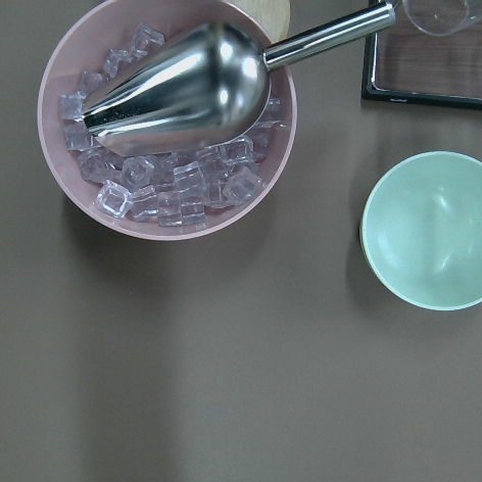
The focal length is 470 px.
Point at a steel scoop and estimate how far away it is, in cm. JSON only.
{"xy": [195, 94], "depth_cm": 34.8}
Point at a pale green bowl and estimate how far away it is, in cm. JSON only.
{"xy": [440, 230], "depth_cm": 44.4}
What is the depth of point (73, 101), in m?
0.384
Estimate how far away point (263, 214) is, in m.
0.453
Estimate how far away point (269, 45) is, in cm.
35.7
